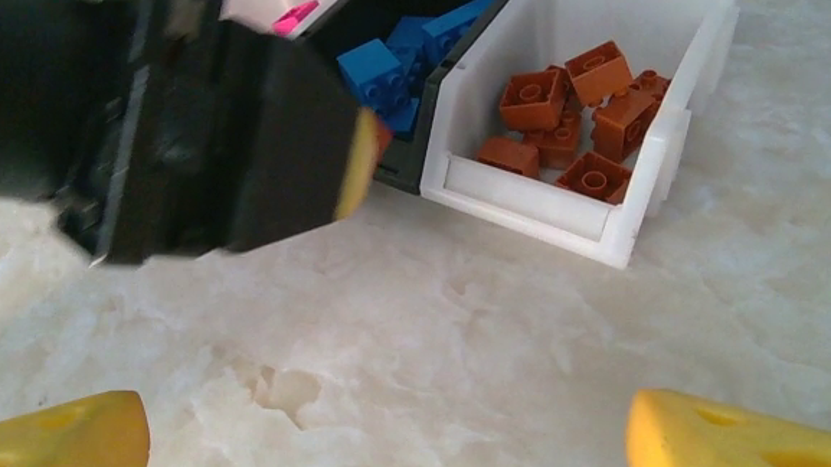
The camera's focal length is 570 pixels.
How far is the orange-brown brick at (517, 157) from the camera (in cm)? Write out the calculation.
Physical size ≈ 3.4 cm
Opposite edges: (483, 147), (539, 164)
Size in pixels = √((539 - 483)² + (164 - 147)²) = 59 px
Distance = focal length · physical size / size in pixels = 570 · 3.4 / 59 = 32.8 cm
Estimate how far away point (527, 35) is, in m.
0.366
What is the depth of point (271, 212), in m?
0.156
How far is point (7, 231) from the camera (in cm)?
45.0
